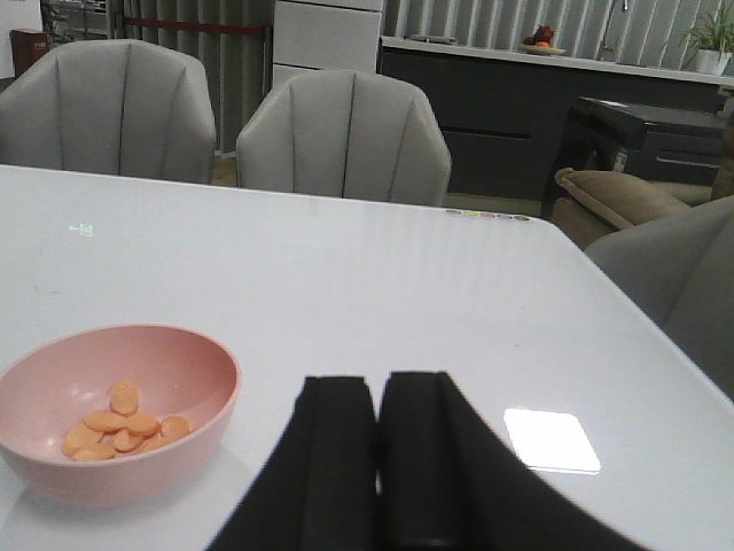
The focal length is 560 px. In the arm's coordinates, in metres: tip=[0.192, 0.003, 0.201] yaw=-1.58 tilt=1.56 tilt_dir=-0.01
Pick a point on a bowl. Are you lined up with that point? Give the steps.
Bowl: at (114, 408)
Going straight down, the gripper lands at: (378, 417)
Offset right in the image: about -0.161 m
Offset up in the image: about 0.219 m
Image right, in the arm's axes = (cos(yaw), sin(yaw)) = (cos(-1.58), sin(-1.58)) = (-0.009, -1.000)
Image up, in the arm's axes = (-sin(yaw), cos(yaw)) = (1.000, -0.009)
Move = offset right * image right + offset up * image up = -0.161 * (-0.009, -1.000) + 0.219 * (1.000, -0.009) = (0.220, 0.159) m
New position = tip + move = (0.192, 0.003) + (0.220, 0.159) = (0.412, 0.162) m
Length of the move = sqrt(0.220^2 + 0.159^2) = 0.271 m
Lined up (within 0.02 m)? 0.271 >= 0.02, so no
